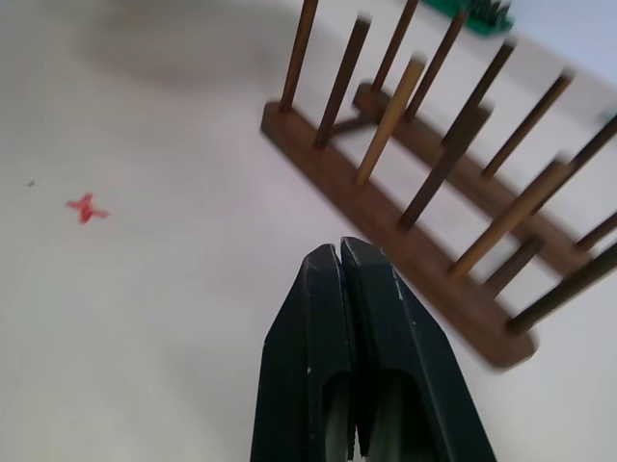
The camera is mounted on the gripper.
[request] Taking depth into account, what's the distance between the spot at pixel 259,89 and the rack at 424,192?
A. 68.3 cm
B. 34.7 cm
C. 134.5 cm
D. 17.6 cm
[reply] D
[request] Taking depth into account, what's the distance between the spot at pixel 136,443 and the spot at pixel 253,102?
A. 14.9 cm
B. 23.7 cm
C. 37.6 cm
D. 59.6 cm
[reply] B
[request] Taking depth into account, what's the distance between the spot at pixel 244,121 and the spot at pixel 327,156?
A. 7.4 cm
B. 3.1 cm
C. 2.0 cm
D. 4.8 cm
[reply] A
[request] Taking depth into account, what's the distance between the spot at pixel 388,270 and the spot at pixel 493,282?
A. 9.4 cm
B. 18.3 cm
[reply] B
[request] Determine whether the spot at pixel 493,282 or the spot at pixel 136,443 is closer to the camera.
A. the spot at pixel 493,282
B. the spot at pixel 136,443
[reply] B
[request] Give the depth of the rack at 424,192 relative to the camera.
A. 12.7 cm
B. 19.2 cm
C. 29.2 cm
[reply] B
